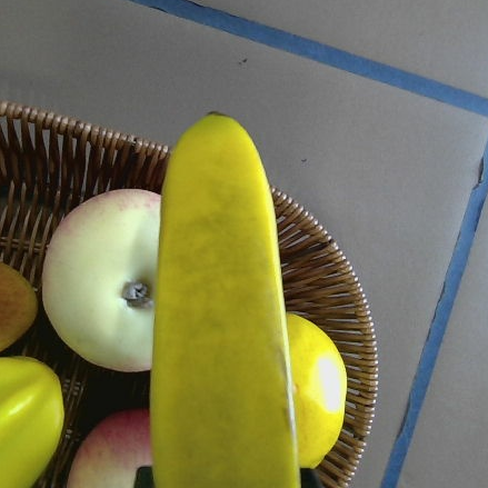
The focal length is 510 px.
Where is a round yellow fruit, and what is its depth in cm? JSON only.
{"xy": [316, 360], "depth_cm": 22.9}
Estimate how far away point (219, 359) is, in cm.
10.9
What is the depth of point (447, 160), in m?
0.303
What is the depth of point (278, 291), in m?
0.117
